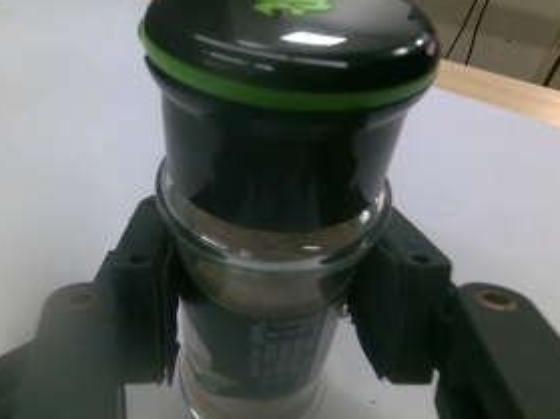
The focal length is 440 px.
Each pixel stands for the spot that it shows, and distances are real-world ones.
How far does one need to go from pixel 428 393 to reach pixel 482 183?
0.379 ft

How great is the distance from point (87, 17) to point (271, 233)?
0.352 metres

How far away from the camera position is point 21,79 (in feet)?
0.826

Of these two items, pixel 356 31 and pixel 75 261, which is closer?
pixel 356 31

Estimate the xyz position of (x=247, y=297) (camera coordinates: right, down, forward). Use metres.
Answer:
(-0.005, 0.013, 0.067)

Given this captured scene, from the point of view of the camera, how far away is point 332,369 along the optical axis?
0.139 meters

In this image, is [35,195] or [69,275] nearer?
[69,275]

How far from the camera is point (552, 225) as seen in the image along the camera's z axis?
0.659 ft

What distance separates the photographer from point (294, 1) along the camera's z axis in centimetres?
5.5

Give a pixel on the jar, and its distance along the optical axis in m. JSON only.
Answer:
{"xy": [280, 161], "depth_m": 0.051}

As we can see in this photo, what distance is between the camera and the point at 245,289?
2.58 inches

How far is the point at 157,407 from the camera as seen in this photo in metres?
0.123

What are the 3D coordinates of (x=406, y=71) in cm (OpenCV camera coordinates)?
(1.3, -1.5, 4.8)

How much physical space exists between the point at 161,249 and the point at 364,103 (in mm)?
42

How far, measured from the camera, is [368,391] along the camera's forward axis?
0.136 meters

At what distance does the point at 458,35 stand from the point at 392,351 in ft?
4.526

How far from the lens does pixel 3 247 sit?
0.157 meters
